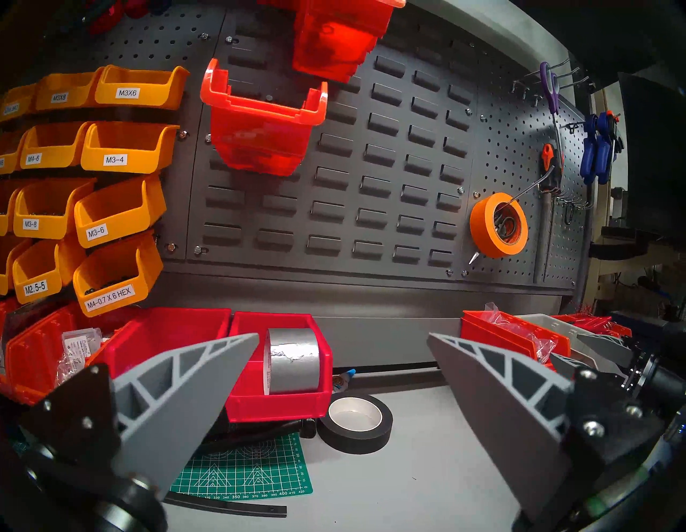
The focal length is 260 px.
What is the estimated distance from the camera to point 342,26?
0.236 metres

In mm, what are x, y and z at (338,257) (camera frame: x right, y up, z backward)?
(-5, 16, -408)

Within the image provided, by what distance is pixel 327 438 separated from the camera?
0.333 metres

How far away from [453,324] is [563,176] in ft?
1.580

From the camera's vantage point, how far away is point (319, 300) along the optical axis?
0.501m

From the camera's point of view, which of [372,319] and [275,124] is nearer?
[275,124]

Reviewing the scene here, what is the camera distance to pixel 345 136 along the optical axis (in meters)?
0.384

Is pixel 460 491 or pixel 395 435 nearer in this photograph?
pixel 460 491

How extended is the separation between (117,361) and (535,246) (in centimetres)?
74.1

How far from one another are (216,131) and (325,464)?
380mm

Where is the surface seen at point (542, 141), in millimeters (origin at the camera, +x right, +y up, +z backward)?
(458, 287, -519)

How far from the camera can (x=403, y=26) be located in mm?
383

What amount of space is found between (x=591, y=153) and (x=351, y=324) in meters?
0.671

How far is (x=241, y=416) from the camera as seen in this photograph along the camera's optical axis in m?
0.230

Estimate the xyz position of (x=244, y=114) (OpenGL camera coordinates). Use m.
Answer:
(-0.080, 0.124, -0.198)

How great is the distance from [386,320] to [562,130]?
0.661 metres

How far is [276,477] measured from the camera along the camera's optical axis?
0.265 m

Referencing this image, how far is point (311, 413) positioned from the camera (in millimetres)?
253

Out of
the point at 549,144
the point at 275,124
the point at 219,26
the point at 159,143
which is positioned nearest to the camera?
the point at 275,124

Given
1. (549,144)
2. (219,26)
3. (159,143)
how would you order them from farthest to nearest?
(549,144)
(219,26)
(159,143)

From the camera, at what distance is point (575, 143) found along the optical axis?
56.7cm

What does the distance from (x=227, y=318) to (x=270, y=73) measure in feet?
1.121

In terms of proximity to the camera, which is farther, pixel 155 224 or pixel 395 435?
pixel 395 435
